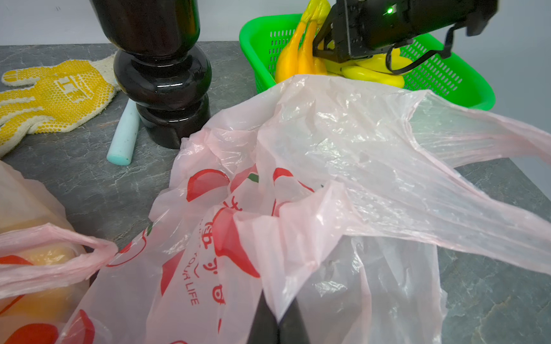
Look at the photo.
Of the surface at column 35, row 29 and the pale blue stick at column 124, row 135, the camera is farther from the surface at column 35, row 29.
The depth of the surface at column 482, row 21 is 18 centimetres.
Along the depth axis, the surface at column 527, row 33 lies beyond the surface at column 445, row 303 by 17 centimetres.
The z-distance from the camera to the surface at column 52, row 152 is 27 centimetres.
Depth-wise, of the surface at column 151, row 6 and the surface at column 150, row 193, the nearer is the surface at column 151, row 6.
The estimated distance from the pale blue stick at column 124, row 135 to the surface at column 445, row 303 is 45 centimetres.
